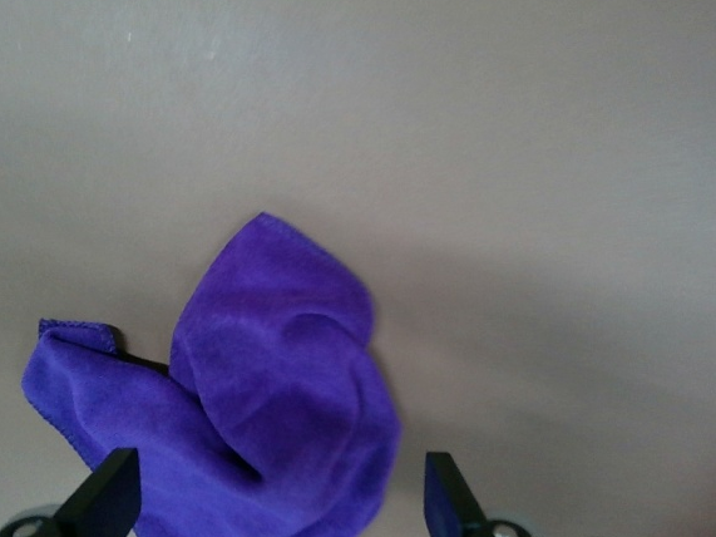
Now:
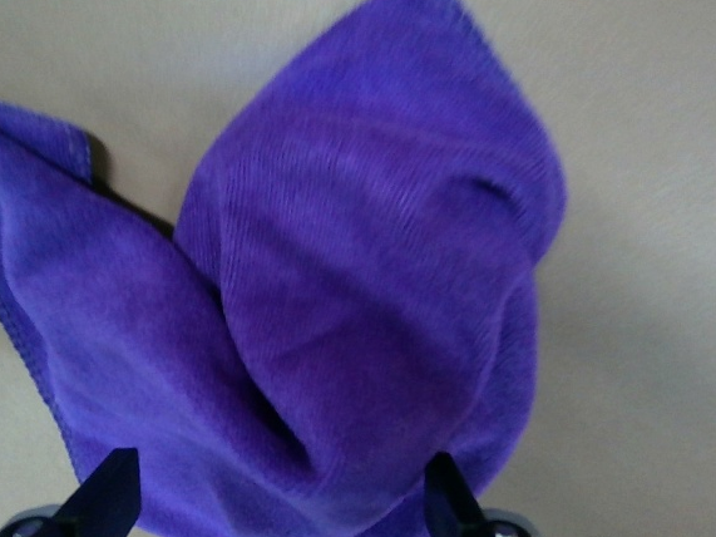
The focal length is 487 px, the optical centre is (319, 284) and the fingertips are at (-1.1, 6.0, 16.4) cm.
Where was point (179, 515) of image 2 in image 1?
out of view
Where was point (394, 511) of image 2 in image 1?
[336, 505]
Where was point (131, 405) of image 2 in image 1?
[165, 480]
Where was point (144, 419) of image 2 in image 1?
[176, 488]
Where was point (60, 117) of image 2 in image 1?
[93, 321]
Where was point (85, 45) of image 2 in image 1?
[100, 281]
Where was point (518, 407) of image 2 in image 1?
[386, 422]
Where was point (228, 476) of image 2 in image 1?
[233, 510]
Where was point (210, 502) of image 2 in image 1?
[229, 534]
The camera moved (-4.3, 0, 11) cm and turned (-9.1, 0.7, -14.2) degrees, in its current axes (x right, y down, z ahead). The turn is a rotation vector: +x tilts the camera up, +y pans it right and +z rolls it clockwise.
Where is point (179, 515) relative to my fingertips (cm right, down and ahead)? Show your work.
Same point in image 1: out of view, so can't triangulate
Depth ~ 18.6 cm
Right of the camera = (x - centre x) * depth / focal length = (179 - 319) * 18.6 / 487 = -5.3 cm
Down from the camera = (y - centre y) * depth / focal length = (515 - 284) * 18.6 / 487 = 8.8 cm
From the fingertips = (right, down, depth) - fingertips = (-5.3, 8.8, 18.6) - (-1.1, 6.0, 16.4) = (-4.2, 2.8, 2.2) cm
Would closing now pinch that exact spot? no
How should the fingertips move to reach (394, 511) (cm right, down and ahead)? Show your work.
Same point in image 1: (336, 505)
Lens distortion: small
Without the rotation = (336, 505) rotated by (9.1, -0.7, 14.2) degrees = (287, 415)
Disparity in x = 287 - 394 = -107 px
Pixels from centre = 287 - 319 = -32 px
Depth = (focal length * move right - pixels from centre * move ahead) / disparity = (487 * (-4.3) - (-32) * 11) / (-107) = (-2094.1 - (-352)) / (-107) = -1742.1 / (-107) = 16.3 cm
Right of the camera = (x - centre x) * depth / focal length = (394 - 319) * 16.3 / 487 = 2.5 cm
Down from the camera = (y - centre y) * depth / focal length = (511 - 284) * 16.3 / 487 = 7.6 cm
From the fingertips = (right, down, depth) - fingertips = (2.5, 7.6, 16.3) - (-1.1, 6.0, 16.4) = (3.6, 1.6, -0.1) cm
Would closing now pinch that exact spot? maybe
